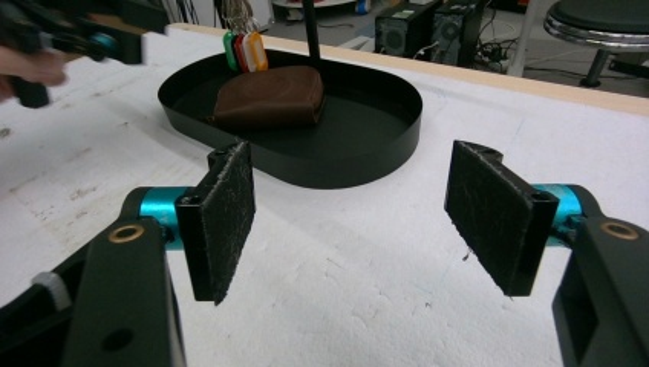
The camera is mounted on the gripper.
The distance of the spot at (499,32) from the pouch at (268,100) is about 211.6 cm.
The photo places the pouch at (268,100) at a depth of 31.7 cm.
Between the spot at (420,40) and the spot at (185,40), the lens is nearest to the spot at (185,40).
